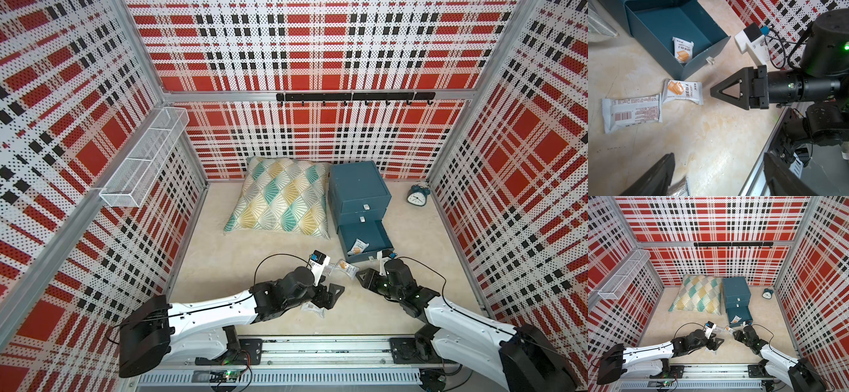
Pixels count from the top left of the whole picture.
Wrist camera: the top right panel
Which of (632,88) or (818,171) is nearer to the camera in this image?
(632,88)

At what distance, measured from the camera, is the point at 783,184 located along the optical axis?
6.8 centimetres

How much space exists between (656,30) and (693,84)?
0.548ft

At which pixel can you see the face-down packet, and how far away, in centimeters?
(632, 113), 17.9 centimeters

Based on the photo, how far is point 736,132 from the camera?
0.901 ft

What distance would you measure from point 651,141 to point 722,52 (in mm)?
304

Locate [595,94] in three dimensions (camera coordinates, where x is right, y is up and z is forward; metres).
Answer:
(-0.201, 0.006, 0.179)

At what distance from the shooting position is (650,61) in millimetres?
243

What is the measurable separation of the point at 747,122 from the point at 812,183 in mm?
251

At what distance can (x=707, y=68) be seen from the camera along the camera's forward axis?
0.31 metres

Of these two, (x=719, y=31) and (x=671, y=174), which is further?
(x=719, y=31)

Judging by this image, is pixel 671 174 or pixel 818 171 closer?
pixel 671 174

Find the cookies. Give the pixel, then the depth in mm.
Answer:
(683, 92), 233 mm

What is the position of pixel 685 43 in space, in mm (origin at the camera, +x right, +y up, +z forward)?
(-85, 132, 285)

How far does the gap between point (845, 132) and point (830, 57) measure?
0.19 m

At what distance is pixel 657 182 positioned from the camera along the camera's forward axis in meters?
0.07

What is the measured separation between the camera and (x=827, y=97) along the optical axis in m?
0.17

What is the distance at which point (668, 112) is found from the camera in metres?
0.22

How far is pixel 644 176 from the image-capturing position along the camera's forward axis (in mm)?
69
